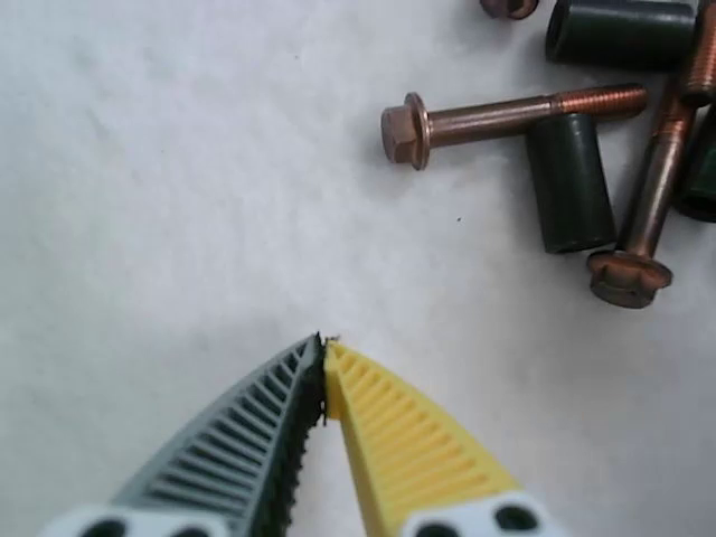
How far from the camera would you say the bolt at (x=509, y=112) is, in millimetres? about 155 millimetres
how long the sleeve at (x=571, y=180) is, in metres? about 0.04 metres
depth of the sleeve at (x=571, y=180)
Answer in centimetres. about 15 centimetres
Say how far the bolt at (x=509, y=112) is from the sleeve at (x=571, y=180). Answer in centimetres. about 3 centimetres
